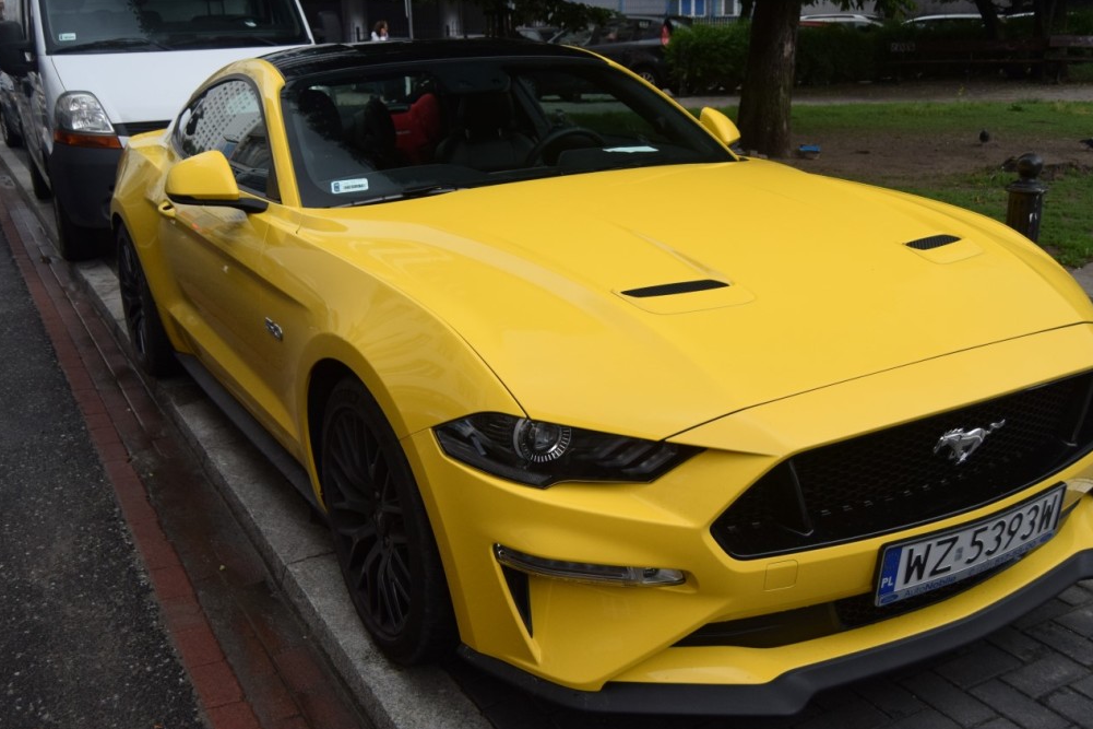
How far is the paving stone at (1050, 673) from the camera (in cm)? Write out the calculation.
Edge pixels: (1004, 680), (1087, 670)
Actual size ≈ 21.7 cm
Size in the image = √((1087 - 1004)² + (680 - 670)²) = 84 px
Focal length ≈ 1120 px
Depth = focal length · actual size / size in the image = 1120 · 21.7 / 84 = 289.3 cm
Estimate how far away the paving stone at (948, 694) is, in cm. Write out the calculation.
Edge pixels: (904, 686), (992, 711)
Actual size ≈ 23.2 cm
Size in the image = √((992 - 904)² + (711 - 686)²) = 91 px
Depth = focal length · actual size / size in the image = 1120 · 23.2 / 91 = 285.5 cm
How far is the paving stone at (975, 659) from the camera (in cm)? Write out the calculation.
Edge pixels: (935, 672), (1009, 642)
Actual size ≈ 21.1 cm
Size in the image = √((1009 - 935)² + (672 - 642)²) = 80 px
Depth = focal length · actual size / size in the image = 1120 · 21.1 / 80 = 295.4 cm
